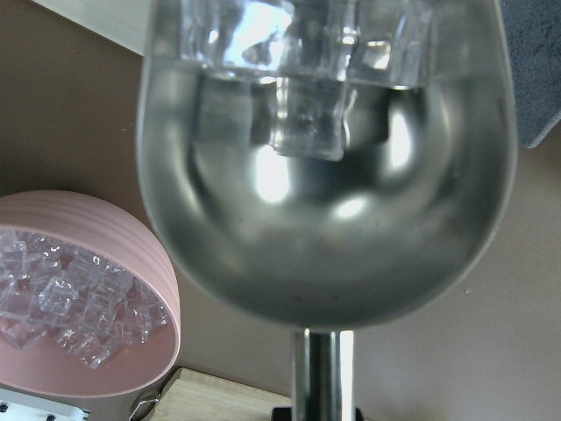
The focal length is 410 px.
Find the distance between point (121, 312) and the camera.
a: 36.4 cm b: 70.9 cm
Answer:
a
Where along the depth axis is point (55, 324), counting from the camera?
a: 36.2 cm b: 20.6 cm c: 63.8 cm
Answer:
a
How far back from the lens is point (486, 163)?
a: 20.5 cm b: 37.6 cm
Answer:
a
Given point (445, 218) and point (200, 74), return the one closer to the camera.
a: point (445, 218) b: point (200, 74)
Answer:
a
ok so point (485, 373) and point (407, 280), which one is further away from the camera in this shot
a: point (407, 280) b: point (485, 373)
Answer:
b
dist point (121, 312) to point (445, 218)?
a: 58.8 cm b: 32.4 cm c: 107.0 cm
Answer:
b
